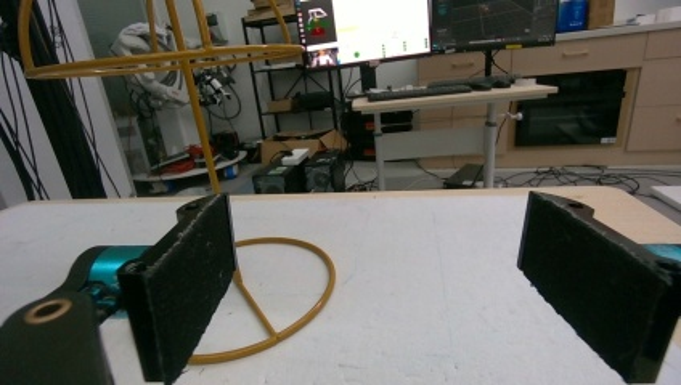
> How far into the scene is the spot at column 334, row 337, counting from the camera?
Around 22.7 centimetres.
> Is it more than 100 centimetres from the camera to the spot at column 299, row 92?
Yes.
> Which is closer to the camera if you compare the spot at column 251, row 345 and the spot at column 100, row 117?
The spot at column 251, row 345.
> Estimate the camera's range to the spot at column 293, row 16.
Around 294.2 centimetres.
